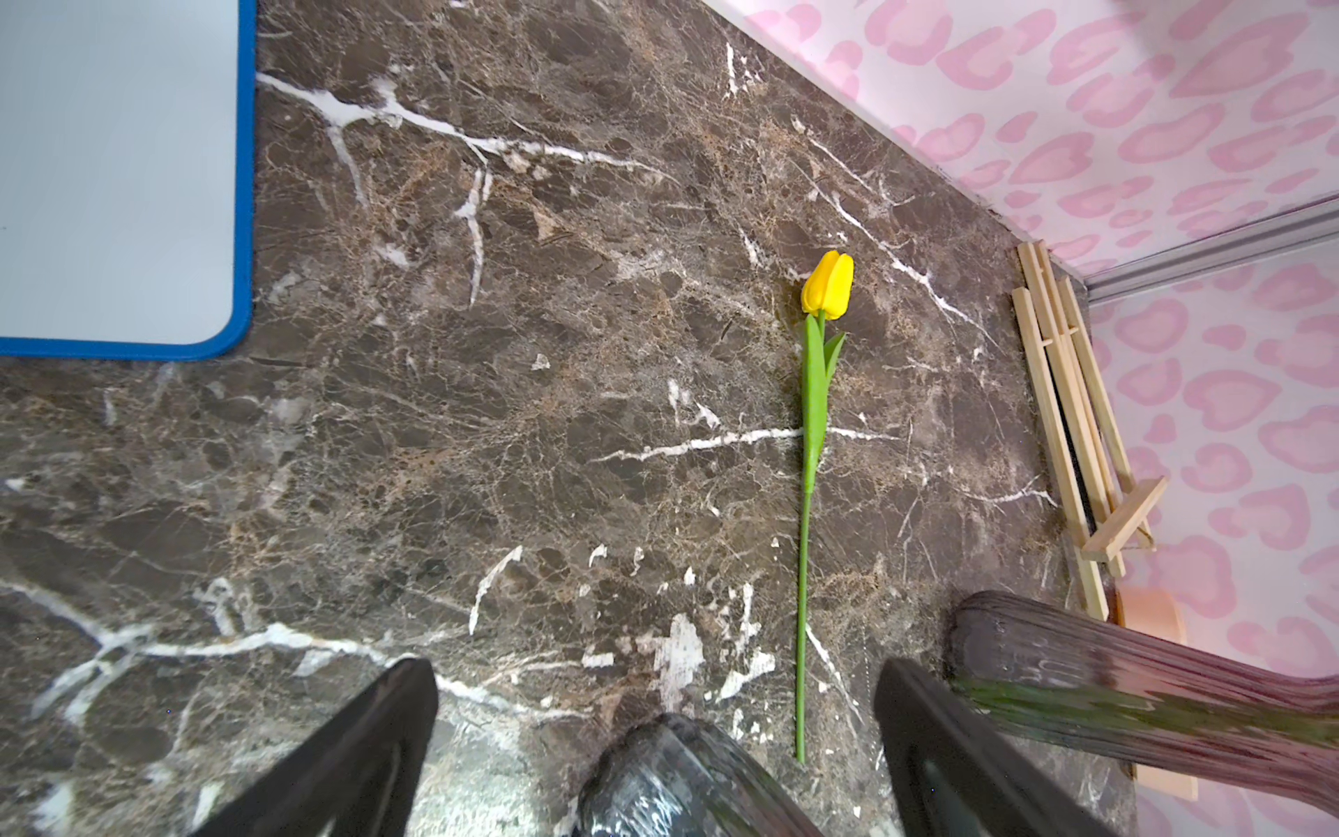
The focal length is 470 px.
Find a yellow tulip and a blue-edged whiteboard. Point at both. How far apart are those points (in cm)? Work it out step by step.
Yellow tulip: pixel (825, 298), depth ≈ 33.8 cm
Blue-edged whiteboard: pixel (127, 79), depth ≈ 18.3 cm
Difference across the image ≈ 33.3 cm
Depth difference = 33.8 - 18.3 = 15.5 cm
Straight-line distance = √(difference across the image² + depth difference²) = √(33.3² + 15.5²) = 36.7 cm
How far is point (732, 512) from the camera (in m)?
0.303
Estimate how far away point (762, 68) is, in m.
0.376
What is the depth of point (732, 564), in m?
0.298
